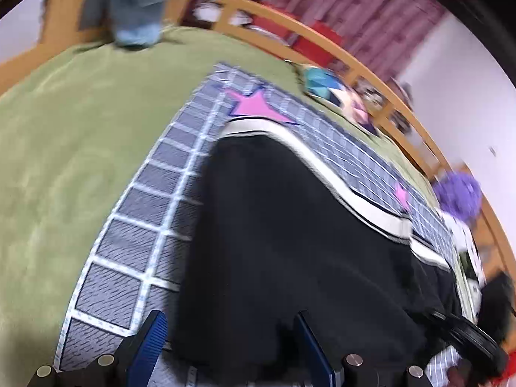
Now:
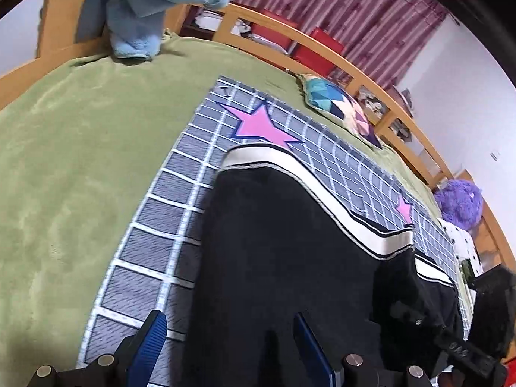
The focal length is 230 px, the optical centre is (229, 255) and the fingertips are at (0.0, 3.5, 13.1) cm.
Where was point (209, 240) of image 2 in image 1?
[206, 201]
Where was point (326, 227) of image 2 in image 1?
[322, 196]
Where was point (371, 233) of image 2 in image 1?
[370, 207]
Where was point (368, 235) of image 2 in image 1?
[367, 208]
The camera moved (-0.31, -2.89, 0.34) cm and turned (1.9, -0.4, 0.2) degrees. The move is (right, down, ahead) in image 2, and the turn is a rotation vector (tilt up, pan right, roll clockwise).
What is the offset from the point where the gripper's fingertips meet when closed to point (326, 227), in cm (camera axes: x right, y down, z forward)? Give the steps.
In image 1: (322, 196)
Lens distortion: too large to triangulate
Depth by eye ≈ 21.1 cm
Right of the camera ≈ 9.4 cm
Down from the camera ≈ -2.8 cm
Offset = (right, down, depth) - fingertips = (9.4, -2.8, 21.1) - (0.0, 3.5, 13.1) = (9.4, -6.3, 8.0) cm
Between the fingers? no
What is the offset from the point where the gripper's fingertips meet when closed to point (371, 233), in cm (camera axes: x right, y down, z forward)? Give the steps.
In image 1: (370, 207)
Lens distortion: too large to triangulate
Depth by eye ≈ 25.0 cm
Right of the camera ≈ 17.9 cm
Down from the camera ≈ -2.8 cm
Offset = (right, down, depth) - fingertips = (17.9, -2.8, 25.0) - (0.0, 3.5, 13.1) = (17.9, -6.3, 11.9) cm
Between the fingers? no
